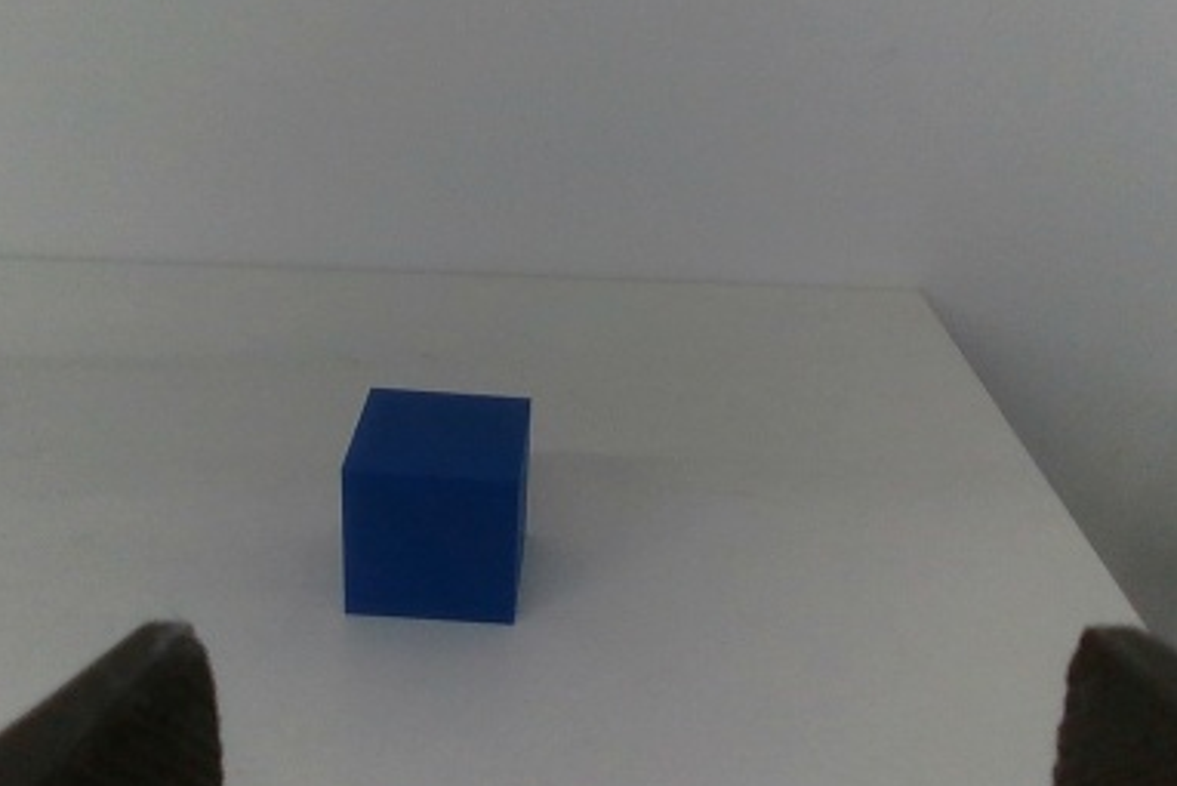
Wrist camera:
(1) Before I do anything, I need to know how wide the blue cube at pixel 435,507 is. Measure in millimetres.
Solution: 52 millimetres
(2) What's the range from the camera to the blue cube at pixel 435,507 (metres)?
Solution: 0.397 metres
